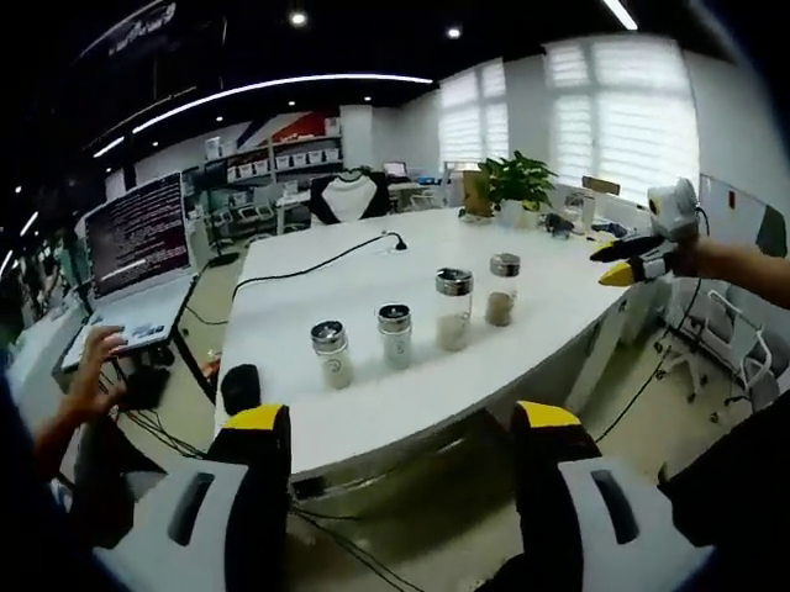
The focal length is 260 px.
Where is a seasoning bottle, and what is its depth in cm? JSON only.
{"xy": [453, 283], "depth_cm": 34.8}
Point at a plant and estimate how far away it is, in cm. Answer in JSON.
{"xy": [520, 179], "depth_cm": 101.5}
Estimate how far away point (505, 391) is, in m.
0.34
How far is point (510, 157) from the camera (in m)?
2.79
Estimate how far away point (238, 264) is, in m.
3.10
